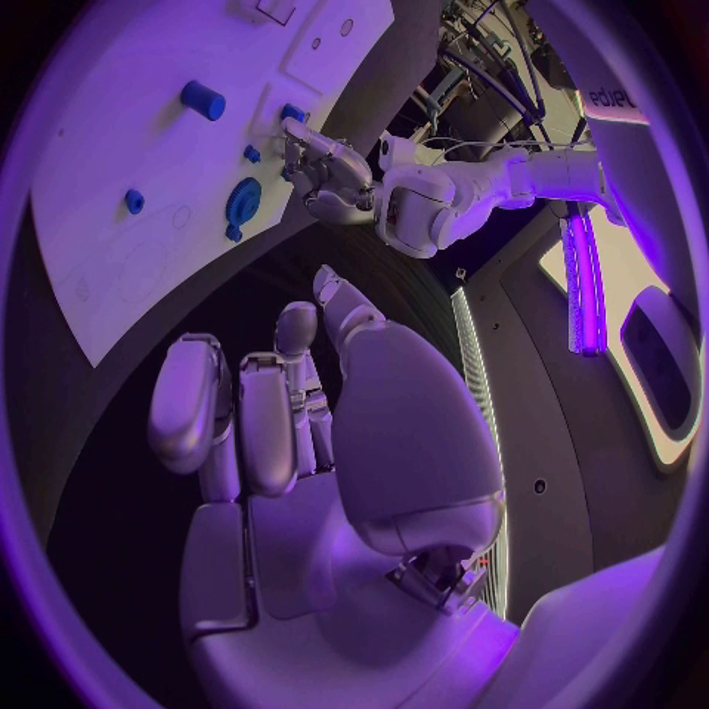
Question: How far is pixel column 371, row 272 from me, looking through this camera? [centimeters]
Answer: It's about 153.9 centimeters away.

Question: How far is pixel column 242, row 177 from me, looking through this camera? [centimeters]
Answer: It's about 19.5 centimeters away.

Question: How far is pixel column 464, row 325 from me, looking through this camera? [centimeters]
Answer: It's about 221.1 centimeters away.

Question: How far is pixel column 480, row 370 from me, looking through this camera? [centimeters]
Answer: It's about 173.4 centimeters away.

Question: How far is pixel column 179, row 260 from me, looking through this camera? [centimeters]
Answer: It's about 18.0 centimeters away.

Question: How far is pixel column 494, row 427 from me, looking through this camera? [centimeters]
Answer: It's about 132.3 centimeters away.

